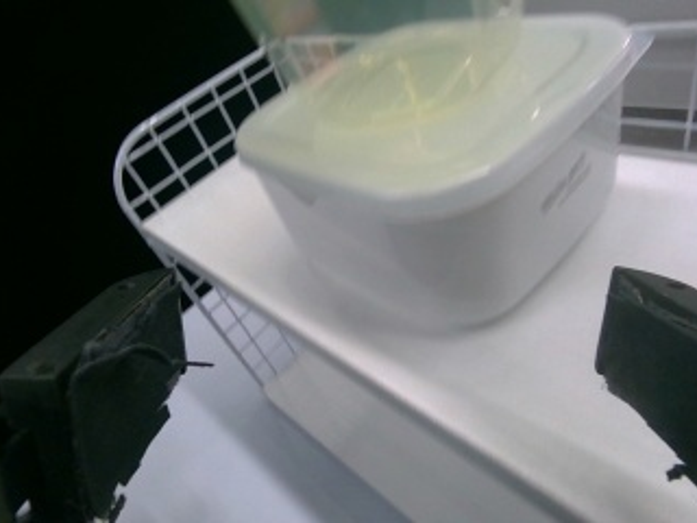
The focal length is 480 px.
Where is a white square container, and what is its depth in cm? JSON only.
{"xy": [436, 171], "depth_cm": 12.8}
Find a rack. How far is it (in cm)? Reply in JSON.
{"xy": [194, 203], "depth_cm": 30.5}
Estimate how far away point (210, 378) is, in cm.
47.6
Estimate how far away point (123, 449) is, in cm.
7.2
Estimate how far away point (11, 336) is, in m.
1.027
